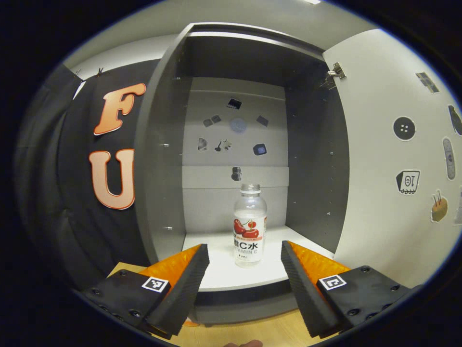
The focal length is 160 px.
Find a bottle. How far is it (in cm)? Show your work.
Position in the image: (250, 205)
Edges: (233, 224), (265, 226)
Apparent span = √((265 - 233)² + (226 - 224)²) = 32 px
Real span ≈ 5.9 cm
Distance from the camera = focal length × real span / apparent span = 160 × 5.9 / 32 = 29.5 cm
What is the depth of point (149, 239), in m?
0.156
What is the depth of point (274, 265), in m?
0.284
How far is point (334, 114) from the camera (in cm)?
30.5
